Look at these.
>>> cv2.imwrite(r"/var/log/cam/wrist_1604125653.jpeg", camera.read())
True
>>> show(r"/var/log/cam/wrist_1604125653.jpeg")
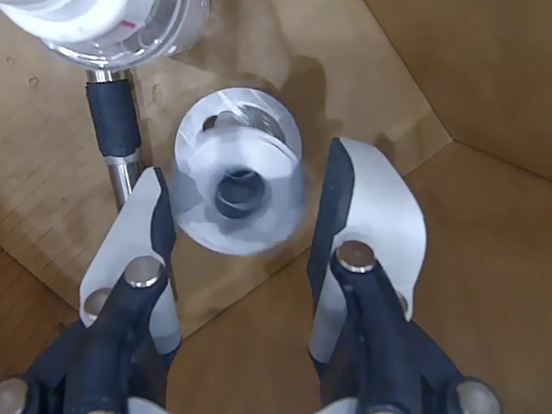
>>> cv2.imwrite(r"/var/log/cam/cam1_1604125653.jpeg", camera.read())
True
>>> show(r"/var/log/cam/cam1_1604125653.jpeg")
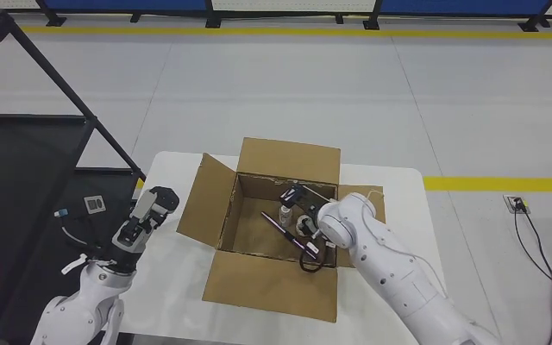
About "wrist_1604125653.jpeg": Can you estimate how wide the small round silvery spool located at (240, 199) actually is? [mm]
Roughly 45 mm

